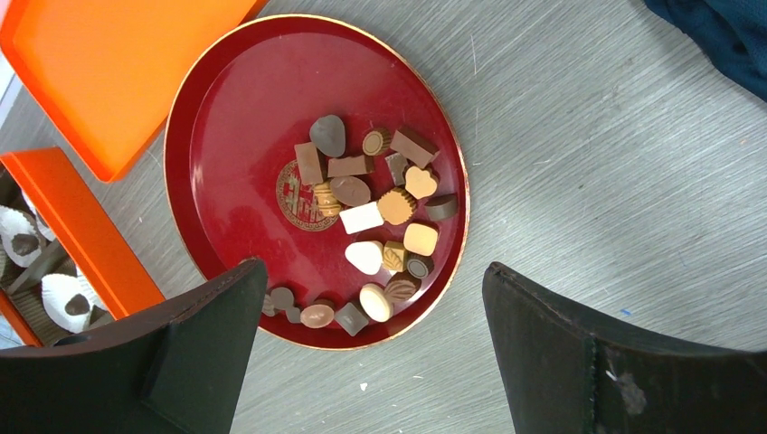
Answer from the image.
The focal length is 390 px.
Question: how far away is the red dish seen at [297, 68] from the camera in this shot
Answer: approx. 34 centimetres

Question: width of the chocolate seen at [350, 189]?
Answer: approx. 3 centimetres

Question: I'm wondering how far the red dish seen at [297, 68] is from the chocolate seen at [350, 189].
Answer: approx. 11 centimetres

